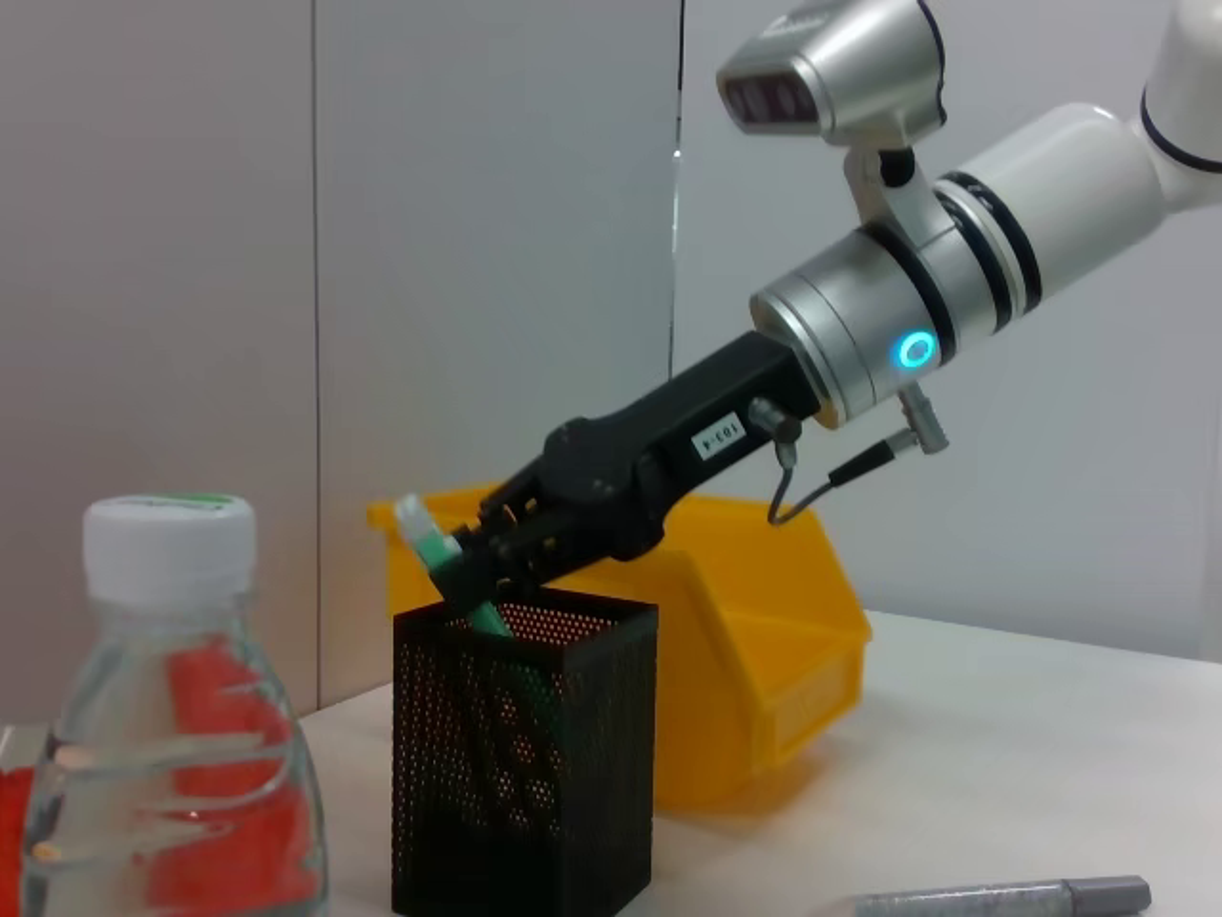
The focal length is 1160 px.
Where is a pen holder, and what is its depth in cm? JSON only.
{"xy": [524, 730], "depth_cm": 38.8}
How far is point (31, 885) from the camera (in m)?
0.226
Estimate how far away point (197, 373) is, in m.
0.543
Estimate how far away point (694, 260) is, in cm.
92.4
